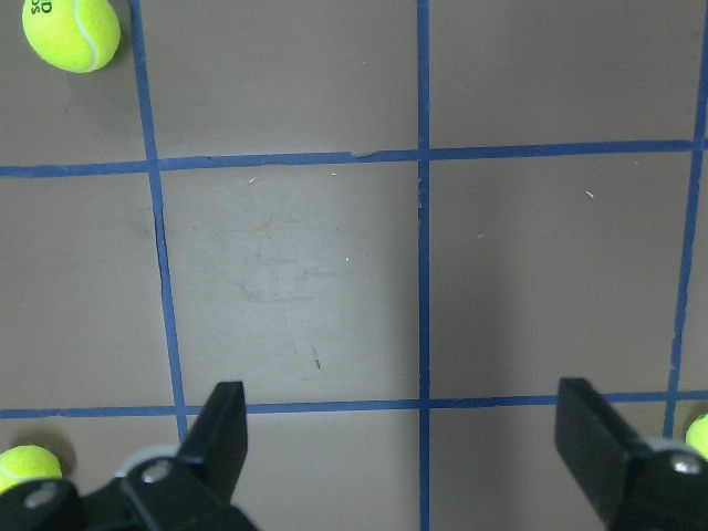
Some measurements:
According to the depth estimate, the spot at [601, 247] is 47.0 cm from the camera.
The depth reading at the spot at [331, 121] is 44.8 cm.
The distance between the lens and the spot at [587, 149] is 45.2 cm.
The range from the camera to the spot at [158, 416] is 50.9 cm.
